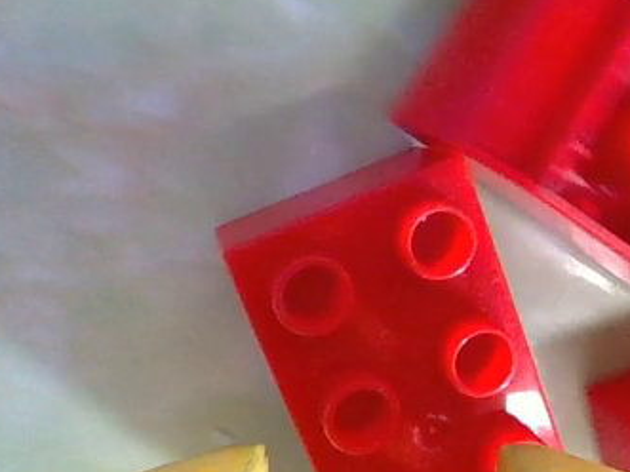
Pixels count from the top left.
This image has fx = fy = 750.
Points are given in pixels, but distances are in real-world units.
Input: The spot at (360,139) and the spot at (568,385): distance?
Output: Around 5.3 cm
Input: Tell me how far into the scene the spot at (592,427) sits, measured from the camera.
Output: Around 12.1 cm
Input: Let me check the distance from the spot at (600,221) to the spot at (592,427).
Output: Around 4.5 cm
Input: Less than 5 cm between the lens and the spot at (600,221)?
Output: No
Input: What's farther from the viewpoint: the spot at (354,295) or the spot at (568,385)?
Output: The spot at (568,385)
